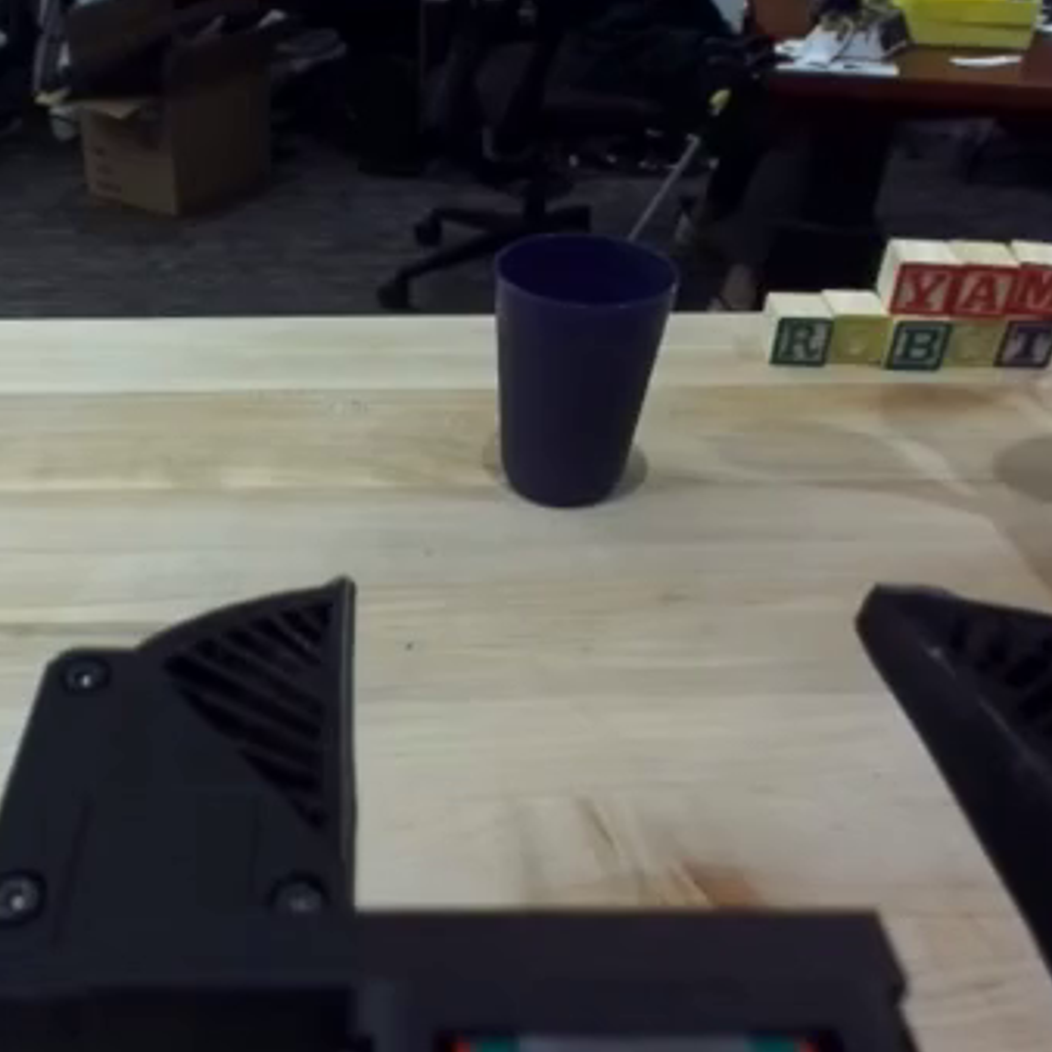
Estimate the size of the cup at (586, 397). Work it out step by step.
Real size ≈ 11.8 cm
Edge pixels: (586, 234), (586, 502)
Size in pixels = 502 - 234 = 268 px
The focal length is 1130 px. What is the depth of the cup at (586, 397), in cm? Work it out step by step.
Depth = focal length * real size / size in pixels = 1130 * 11.8 / 268 = 49.8 cm
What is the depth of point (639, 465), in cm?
53.7
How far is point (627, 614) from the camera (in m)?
0.452
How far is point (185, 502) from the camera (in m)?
0.517
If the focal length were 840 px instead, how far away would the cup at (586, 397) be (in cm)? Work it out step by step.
Depth = focal length * real size / size in pixels = 840 * 11.8 / 268 = 37.0 cm
